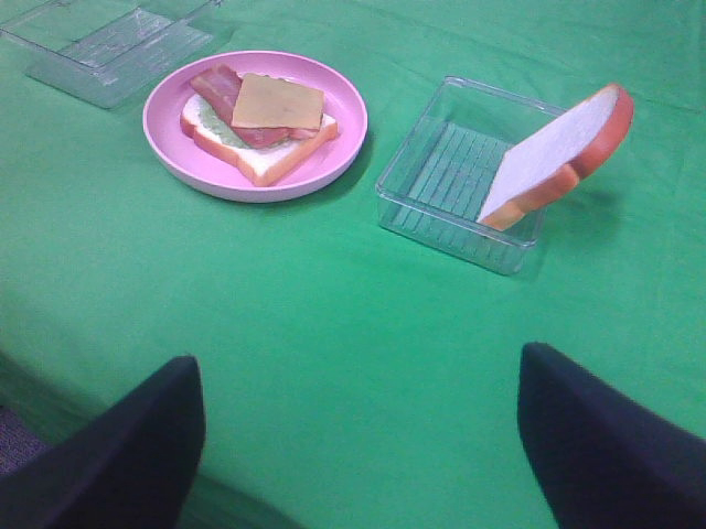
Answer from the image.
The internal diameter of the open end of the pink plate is 20 cm.
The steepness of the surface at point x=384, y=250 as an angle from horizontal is 0 deg.
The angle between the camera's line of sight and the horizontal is 51 deg.
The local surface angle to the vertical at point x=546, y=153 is 28 deg.
